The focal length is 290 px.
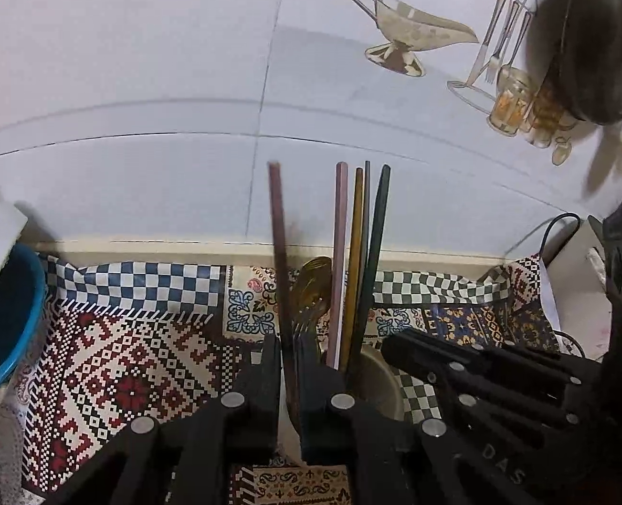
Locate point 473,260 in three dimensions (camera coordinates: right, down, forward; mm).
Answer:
(254, 8, 408)

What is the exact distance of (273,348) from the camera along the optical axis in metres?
0.109

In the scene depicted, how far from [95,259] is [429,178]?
378mm

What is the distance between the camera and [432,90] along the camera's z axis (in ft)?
0.708

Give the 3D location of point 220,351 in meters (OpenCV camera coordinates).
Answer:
(-0.088, 0.097, 0.267)

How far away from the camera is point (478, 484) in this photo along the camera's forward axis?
4.5cm

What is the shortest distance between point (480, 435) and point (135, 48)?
0.294m

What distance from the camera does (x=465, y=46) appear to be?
0.182 m

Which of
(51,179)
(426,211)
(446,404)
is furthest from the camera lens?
(426,211)

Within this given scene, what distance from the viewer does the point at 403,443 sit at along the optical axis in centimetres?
6.2

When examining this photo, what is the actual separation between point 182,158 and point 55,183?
0.474ft

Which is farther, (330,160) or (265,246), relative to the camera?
(265,246)

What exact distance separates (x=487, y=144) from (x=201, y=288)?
35.2cm

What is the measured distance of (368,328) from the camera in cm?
32.8

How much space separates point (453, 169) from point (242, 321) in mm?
281

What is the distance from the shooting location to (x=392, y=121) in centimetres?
23.8

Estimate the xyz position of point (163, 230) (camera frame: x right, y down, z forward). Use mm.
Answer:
(-156, -26, 283)

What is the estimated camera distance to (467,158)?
0.275 meters

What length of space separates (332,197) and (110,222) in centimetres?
23.6

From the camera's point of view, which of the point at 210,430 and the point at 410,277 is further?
the point at 410,277

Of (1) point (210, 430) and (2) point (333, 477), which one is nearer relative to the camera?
(1) point (210, 430)

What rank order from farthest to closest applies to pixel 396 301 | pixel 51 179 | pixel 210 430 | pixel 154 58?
pixel 396 301 → pixel 51 179 → pixel 154 58 → pixel 210 430

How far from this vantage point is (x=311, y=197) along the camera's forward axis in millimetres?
288
